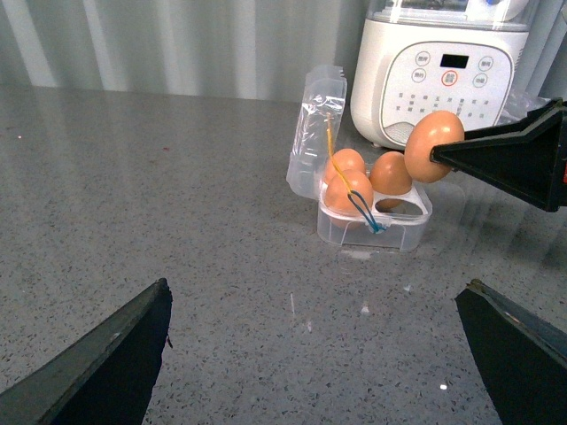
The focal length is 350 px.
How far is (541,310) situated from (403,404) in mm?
147

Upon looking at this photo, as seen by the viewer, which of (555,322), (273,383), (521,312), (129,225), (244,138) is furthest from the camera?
(244,138)

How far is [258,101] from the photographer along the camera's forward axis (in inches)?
28.68

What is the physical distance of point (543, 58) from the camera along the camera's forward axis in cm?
64.0

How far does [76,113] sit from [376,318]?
610 mm

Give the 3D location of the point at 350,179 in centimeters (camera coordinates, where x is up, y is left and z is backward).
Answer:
(3.3, -5.7, -29.8)

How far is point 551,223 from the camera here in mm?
372

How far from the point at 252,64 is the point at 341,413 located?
0.667 m

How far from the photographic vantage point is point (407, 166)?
0.978 feet

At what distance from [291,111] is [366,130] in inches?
8.43

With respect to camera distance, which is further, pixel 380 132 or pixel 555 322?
pixel 380 132

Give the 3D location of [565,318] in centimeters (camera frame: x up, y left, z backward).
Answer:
(-7.4, -20.7, -25.7)

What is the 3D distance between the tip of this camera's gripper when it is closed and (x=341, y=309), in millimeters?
162

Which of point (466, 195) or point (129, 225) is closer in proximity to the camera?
point (129, 225)

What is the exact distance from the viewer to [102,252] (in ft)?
0.966

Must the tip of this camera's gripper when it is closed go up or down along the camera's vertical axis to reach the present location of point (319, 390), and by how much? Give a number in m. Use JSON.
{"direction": "down", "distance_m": 0.077}

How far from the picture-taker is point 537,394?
7.5 cm

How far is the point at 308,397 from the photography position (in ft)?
0.645

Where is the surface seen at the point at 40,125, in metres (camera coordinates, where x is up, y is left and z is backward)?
(0.146, 0.383, -0.552)

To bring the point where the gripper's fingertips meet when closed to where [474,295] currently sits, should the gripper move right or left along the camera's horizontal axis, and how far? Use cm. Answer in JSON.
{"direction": "right", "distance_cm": 4.2}

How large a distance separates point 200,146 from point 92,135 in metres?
0.168

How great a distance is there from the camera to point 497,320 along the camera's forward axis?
8.5 centimetres

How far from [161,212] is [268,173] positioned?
144 mm

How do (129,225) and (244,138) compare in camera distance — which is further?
(244,138)

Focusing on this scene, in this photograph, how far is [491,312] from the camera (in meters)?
0.086

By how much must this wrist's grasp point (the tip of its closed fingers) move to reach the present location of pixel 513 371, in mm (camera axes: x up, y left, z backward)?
(-14, -44, 21)

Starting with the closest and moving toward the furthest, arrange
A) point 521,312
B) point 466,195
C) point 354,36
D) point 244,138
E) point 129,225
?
point 521,312, point 129,225, point 466,195, point 244,138, point 354,36
